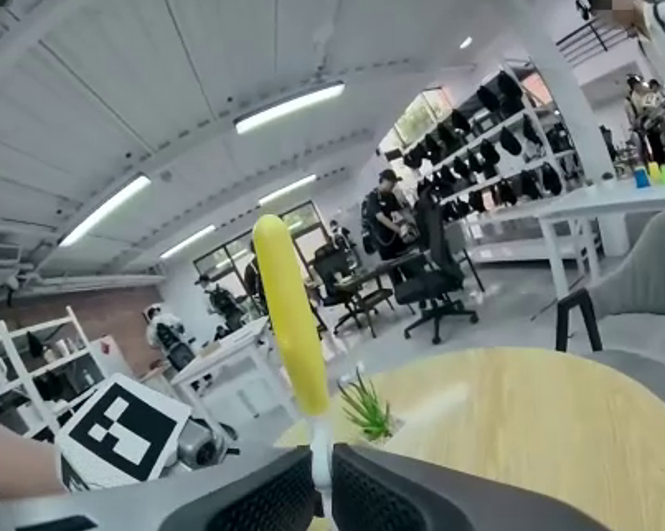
Is the camera closer to the point at [190, 315] than to the point at [342, 328]? Write 1 for yes and 0 for no. 0
Q: distance between the point at [282, 188] and the point at [200, 406]? 4.2 metres
Need depth of the yellow handle at [282, 309] from the camera. 0.1 metres
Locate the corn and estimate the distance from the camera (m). not in this picture
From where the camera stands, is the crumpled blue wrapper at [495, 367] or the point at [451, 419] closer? no crumpled blue wrapper in this image
